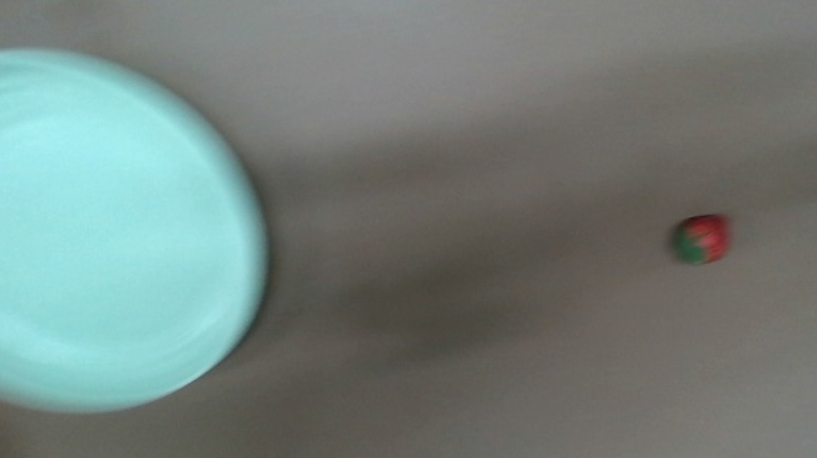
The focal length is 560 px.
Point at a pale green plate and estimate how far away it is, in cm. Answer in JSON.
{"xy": [128, 235], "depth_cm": 32.5}
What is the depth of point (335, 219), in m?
0.341
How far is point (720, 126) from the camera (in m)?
0.349
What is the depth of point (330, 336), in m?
0.369
